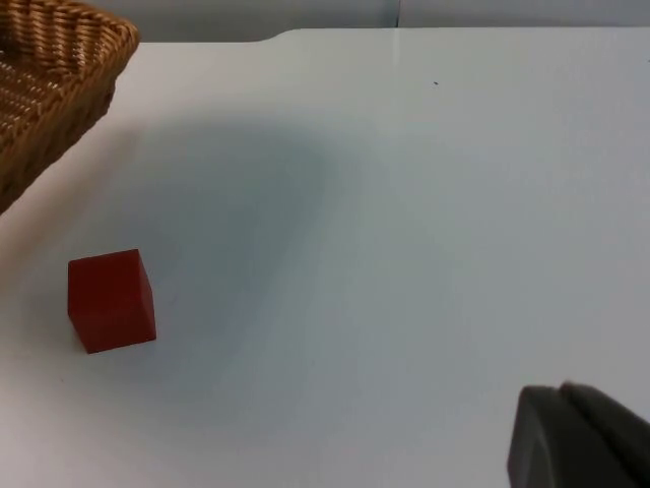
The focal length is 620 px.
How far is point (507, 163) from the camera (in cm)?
58.3
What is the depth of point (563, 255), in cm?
50.7
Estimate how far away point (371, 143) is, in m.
0.60
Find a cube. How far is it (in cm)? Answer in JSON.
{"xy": [113, 299], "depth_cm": 41.8}
